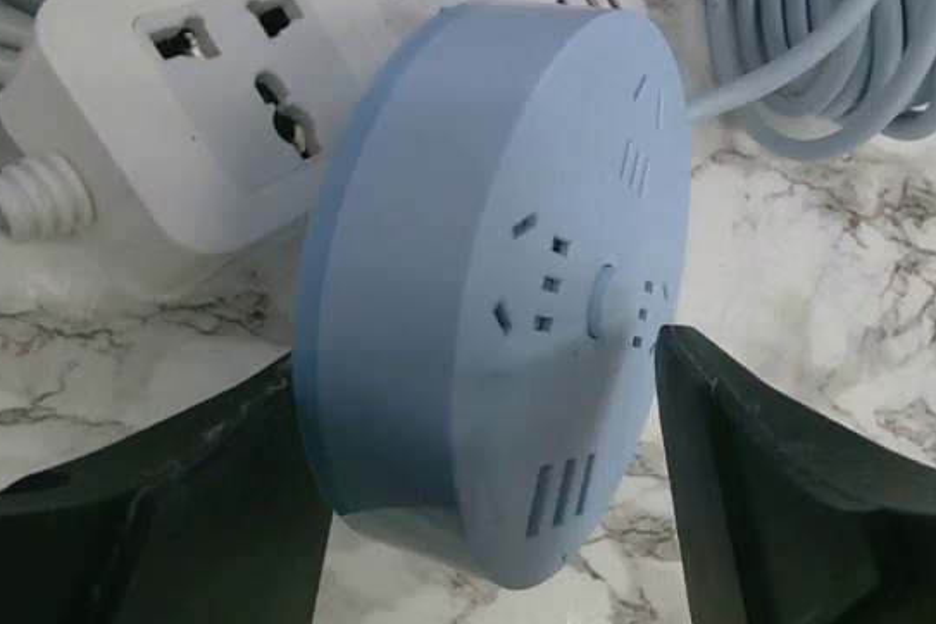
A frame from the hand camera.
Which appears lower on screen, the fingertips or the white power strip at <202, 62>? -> The fingertips.
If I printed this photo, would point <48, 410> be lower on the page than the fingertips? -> Yep.
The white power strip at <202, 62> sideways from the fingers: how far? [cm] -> 5.1 cm to the left.
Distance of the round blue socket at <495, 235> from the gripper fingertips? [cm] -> 5.6 cm.
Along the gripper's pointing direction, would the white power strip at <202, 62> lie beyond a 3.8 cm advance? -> Nope.
